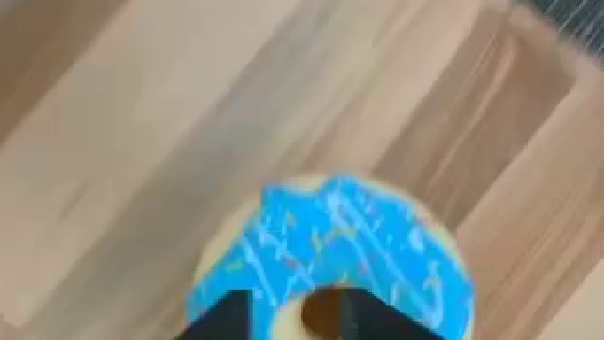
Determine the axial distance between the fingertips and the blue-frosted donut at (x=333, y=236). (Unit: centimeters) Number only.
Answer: 5.0
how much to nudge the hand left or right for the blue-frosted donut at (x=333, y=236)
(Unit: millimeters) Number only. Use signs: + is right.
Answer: 13
